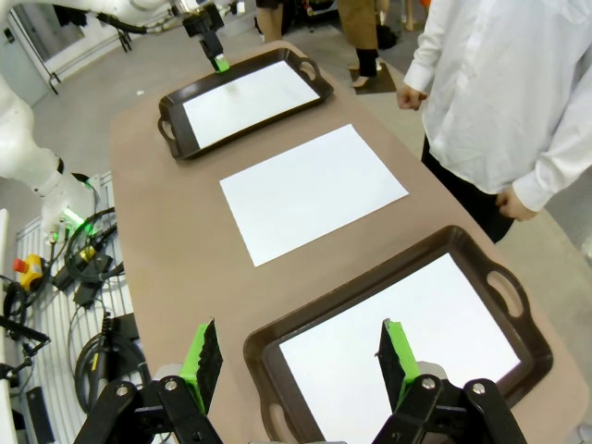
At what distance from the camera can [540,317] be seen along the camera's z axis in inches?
15.80

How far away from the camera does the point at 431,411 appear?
0.262 feet

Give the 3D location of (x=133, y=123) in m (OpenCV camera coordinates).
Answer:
(-0.459, -0.305, 0.819)

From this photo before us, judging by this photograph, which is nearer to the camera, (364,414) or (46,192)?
(364,414)

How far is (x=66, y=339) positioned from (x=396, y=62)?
2.57 m

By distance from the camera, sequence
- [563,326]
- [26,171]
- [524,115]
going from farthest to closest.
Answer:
1. [563,326]
2. [26,171]
3. [524,115]

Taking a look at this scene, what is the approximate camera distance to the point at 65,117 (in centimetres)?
273.3

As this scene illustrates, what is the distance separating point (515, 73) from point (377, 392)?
22.20 inches

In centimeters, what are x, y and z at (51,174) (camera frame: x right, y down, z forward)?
(-63.7, -15.1, 68.5)

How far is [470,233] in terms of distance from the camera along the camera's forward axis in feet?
1.67

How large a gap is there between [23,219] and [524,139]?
3.09 meters

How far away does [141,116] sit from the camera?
832 mm

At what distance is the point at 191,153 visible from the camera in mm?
701

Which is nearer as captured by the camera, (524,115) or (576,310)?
(524,115)

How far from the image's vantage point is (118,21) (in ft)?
1.90

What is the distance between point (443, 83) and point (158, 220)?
26.01 inches

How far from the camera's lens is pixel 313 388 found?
0.43 metres

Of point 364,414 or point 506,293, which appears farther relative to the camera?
point 506,293

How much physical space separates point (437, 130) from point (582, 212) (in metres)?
1.46

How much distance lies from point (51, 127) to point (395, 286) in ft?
12.26

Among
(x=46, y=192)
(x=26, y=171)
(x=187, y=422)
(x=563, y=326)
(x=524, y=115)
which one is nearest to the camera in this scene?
(x=187, y=422)

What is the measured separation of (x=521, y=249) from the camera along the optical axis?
1.36 metres

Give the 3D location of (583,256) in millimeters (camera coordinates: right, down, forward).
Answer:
(1480, 124, 1273)
